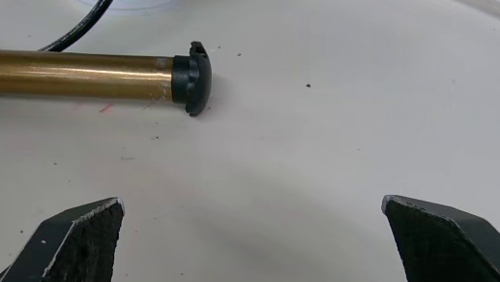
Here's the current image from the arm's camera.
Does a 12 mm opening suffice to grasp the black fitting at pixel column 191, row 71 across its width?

No.

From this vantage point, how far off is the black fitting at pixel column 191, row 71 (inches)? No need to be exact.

9

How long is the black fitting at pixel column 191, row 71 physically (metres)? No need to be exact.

0.04

